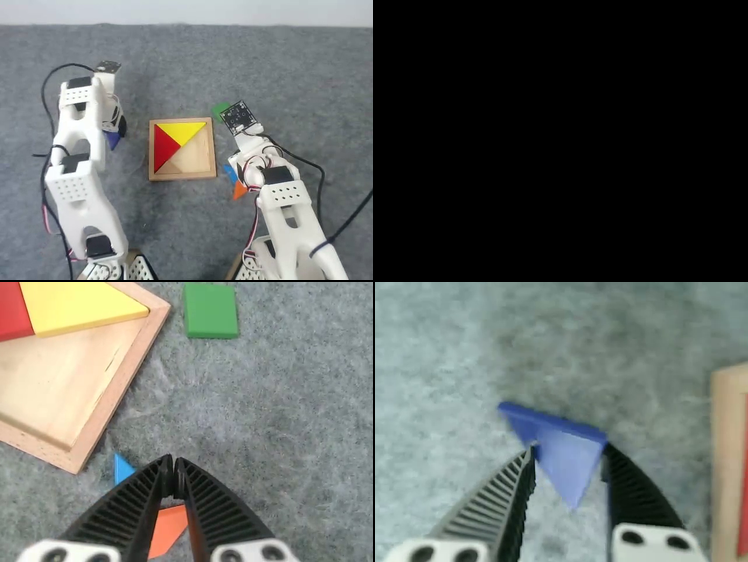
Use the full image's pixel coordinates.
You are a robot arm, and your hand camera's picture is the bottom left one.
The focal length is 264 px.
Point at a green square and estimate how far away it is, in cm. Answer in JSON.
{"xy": [210, 310], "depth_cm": 18.0}
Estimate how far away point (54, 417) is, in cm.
15.8
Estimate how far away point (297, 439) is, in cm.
19.1
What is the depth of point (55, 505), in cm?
15.4
